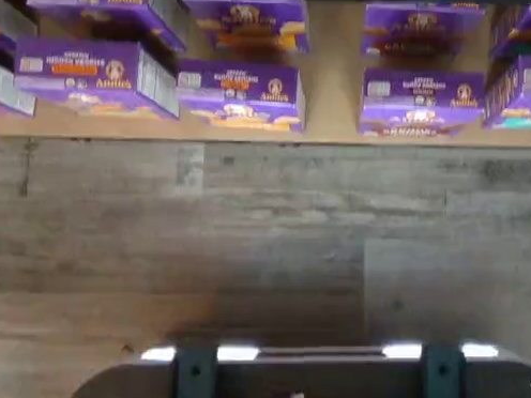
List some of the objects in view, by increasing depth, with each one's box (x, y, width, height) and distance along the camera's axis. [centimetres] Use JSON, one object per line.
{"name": "purple snack box", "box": [15, 39, 164, 80], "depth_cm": 72.8}
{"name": "purple snack box", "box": [360, 70, 124, 67], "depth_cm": 73.0}
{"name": "purple snack box", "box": [178, 60, 127, 72], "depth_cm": 73.1}
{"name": "purple snack box", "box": [362, 2, 123, 54], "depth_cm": 81.5}

